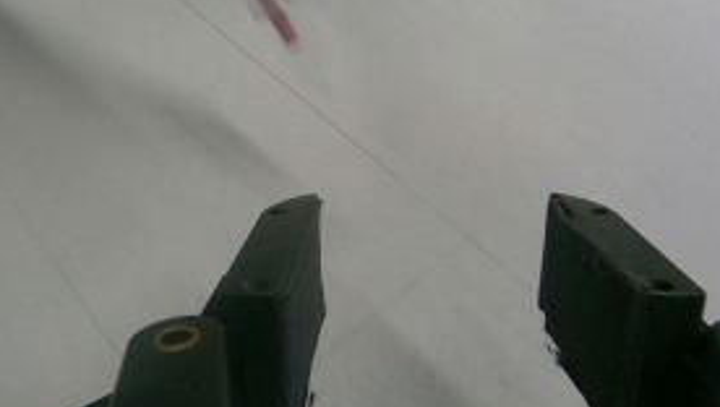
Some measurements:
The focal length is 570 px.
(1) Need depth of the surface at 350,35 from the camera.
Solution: Depth: 22.2 cm.
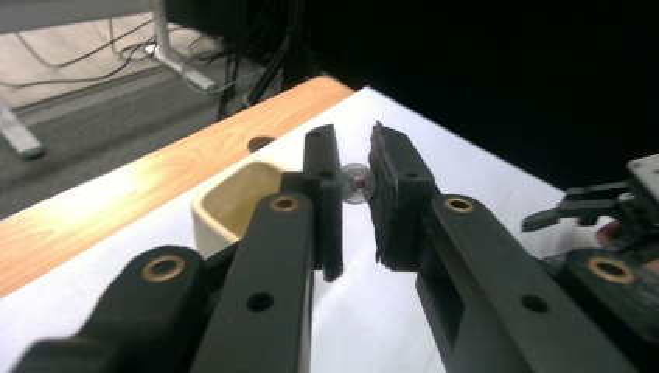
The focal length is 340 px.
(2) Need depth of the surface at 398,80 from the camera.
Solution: Depth: 131.4 cm.
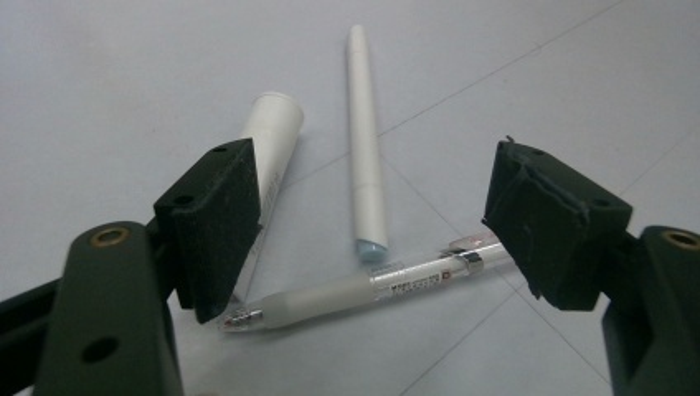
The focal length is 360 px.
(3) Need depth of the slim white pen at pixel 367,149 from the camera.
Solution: Depth: 16.5 cm.
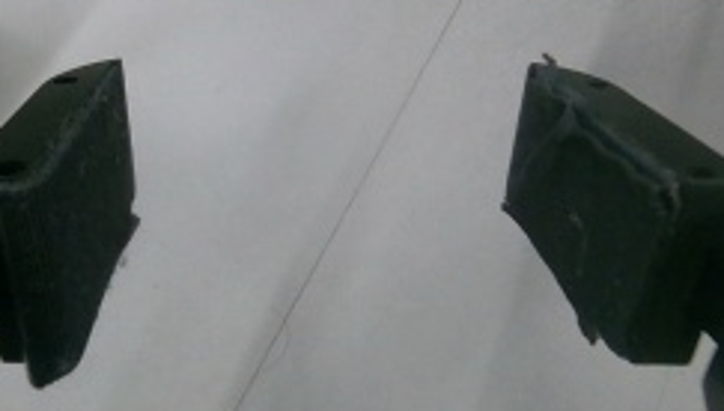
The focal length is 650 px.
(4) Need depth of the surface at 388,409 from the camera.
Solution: Depth: 16.8 cm.
